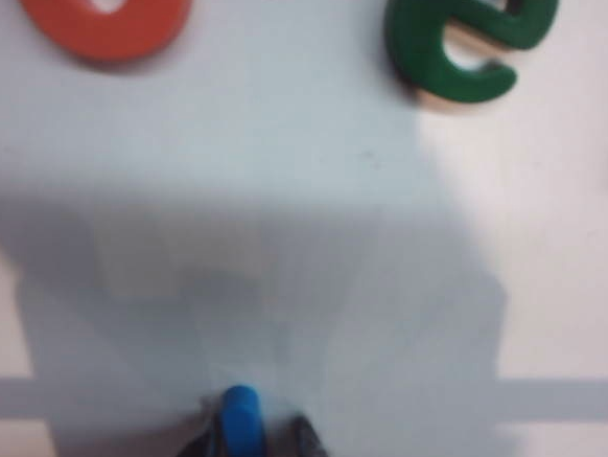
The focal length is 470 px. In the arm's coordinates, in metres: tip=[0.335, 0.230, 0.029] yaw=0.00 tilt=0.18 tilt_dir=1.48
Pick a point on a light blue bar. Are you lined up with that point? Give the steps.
Light blue bar: at (241, 424)
Where the gripper would land: (256, 429)
Offset right in the image ≈ -0.001 m
Offset up in the image ≈ 0.012 m
Image right, in the arm's axes = (cos(yaw), sin(yaw)) = (cos(0.00), sin(0.00)) = (1.000, 0.000)
Image up, in the arm's axes = (-sin(yaw), cos(yaw)) = (0.000, 1.000)
Move = offset right × image right + offset up × image up = -0.001 × (1.000, 0.000) + 0.012 × (0.000, 1.000) = (-0.001, 0.012) m
Goal = tip + move = (0.335, 0.230) + (-0.001, 0.012) = (0.334, 0.242) m
Distance to move = √((-0.001)² + 0.012²) = 0.012 m
Lined up (within 0.02 m)? 0.012 < 0.02, so yes
